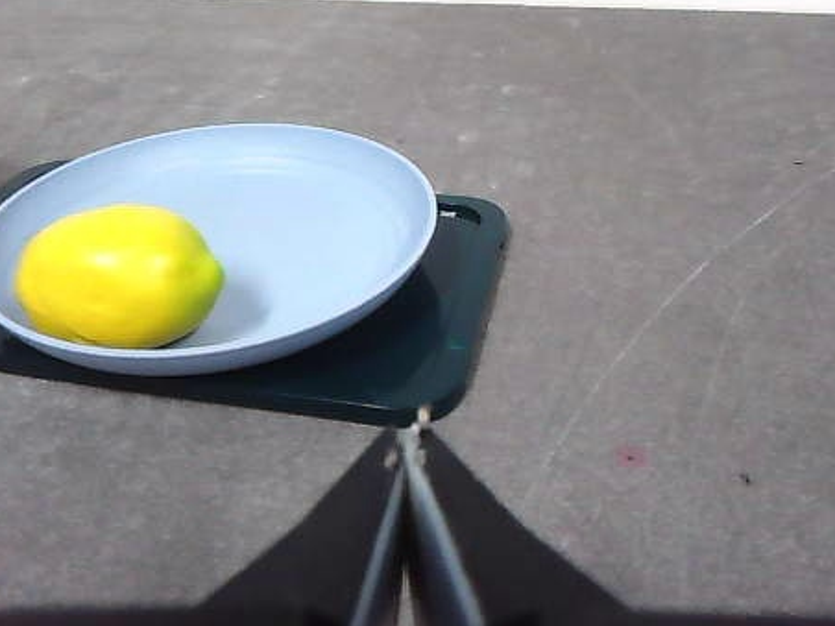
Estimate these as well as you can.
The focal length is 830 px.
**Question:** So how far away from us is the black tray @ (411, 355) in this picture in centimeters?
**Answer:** ~32.6 centimeters.

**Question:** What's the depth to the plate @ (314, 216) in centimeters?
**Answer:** ~40.5 centimeters.

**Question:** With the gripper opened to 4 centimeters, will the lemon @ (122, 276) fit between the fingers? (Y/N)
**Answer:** N.

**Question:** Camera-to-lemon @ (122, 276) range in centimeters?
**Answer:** ~29.7 centimeters.

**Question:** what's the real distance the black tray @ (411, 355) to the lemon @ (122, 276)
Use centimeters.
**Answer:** ~11.1 centimeters.

